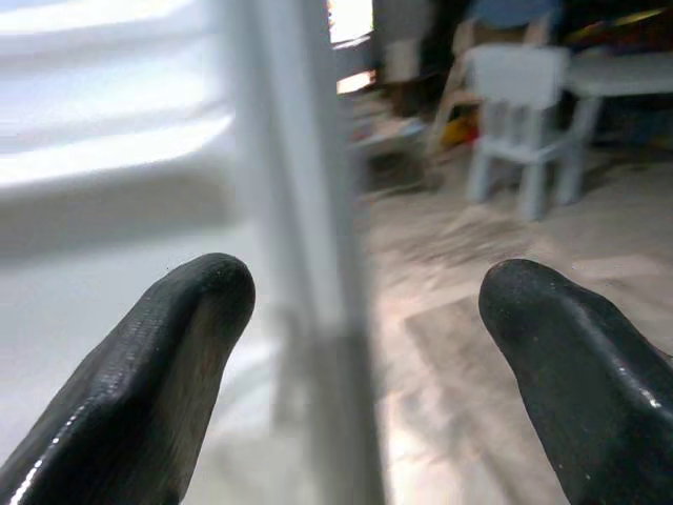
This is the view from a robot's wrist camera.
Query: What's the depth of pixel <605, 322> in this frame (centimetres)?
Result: I'd say 6.7 centimetres.
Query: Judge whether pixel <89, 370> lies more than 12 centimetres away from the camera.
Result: nope
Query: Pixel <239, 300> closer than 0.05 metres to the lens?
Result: nope
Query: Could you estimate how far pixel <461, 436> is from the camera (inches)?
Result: Around 36.5 inches.
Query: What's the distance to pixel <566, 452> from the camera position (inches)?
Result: 2.8 inches or so.
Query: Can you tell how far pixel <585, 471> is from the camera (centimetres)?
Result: Pixel <585, 471> sits about 6.7 centimetres away.
